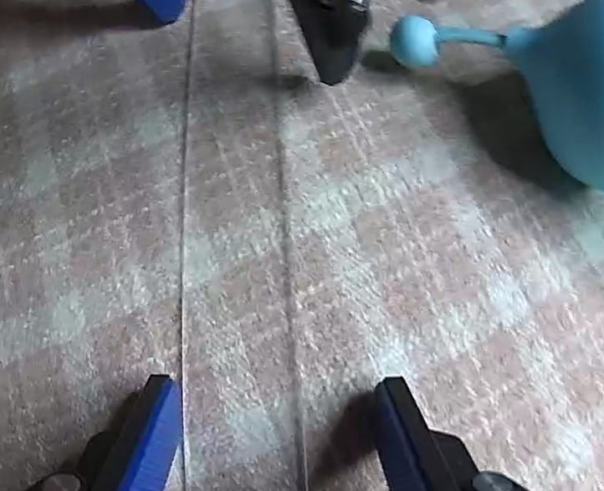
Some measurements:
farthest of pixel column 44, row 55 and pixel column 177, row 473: pixel column 44, row 55
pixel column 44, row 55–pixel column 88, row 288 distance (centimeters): 8.7
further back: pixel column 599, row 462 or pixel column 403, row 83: pixel column 403, row 83
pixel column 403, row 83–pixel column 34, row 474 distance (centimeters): 14.7
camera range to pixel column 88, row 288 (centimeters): 11.8
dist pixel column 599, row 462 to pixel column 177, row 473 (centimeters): 10.4
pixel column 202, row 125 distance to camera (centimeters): 13.9
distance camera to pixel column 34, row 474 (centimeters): 9.9
